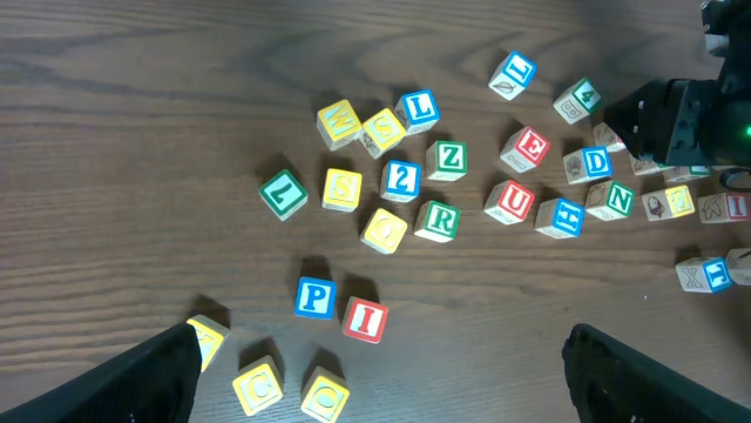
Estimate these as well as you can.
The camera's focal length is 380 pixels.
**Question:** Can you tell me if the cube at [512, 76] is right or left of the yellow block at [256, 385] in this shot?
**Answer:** right

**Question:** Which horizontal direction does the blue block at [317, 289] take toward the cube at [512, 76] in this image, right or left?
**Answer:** right

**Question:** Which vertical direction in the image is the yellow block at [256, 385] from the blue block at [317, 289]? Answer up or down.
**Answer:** down

